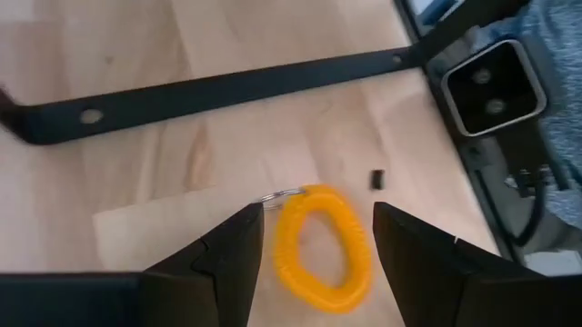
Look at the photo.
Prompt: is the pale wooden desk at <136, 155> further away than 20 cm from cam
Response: No

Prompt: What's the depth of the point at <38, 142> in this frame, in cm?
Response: 10.0 cm

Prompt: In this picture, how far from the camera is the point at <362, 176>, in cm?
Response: 15.1 cm

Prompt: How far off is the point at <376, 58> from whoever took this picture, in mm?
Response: 177 mm

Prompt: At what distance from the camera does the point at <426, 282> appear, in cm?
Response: 7.1 cm

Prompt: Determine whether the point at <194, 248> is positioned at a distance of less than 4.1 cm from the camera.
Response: No

